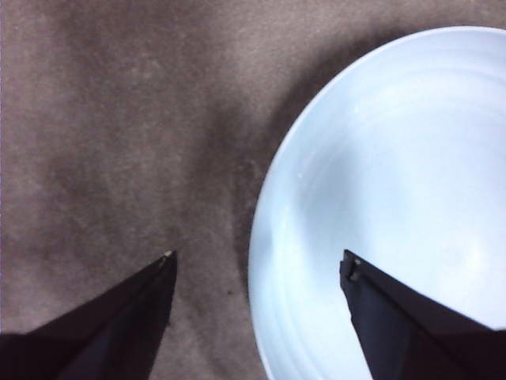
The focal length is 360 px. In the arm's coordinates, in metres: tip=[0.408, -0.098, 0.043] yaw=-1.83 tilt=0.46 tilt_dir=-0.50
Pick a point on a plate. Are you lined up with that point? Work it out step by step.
Plate: at (387, 172)
Going straight down, the gripper lands at: (253, 258)
Error right in the image ≈ 0.064 m
Error up in the image ≈ 0.039 m
Image right, in the arm's axes = (cos(yaw), sin(yaw)) = (cos(-1.83), sin(-1.83)) = (-0.256, -0.967)
Image up, in the arm's axes = (-sin(yaw), cos(yaw)) = (0.967, -0.256)
Move = error right × image right + error up × image up = 0.064 × (-0.256, -0.967) + 0.039 × (0.967, -0.256) = (0.021, -0.072) m
New position = tip + move = (0.408, -0.098) + (0.021, -0.072) = (0.429, -0.170) m
Length of the move = √(0.021² + (-0.072)²) = 0.075 m
Lined up (within 0.02 m)? 0.075 ≥ 0.02, so no
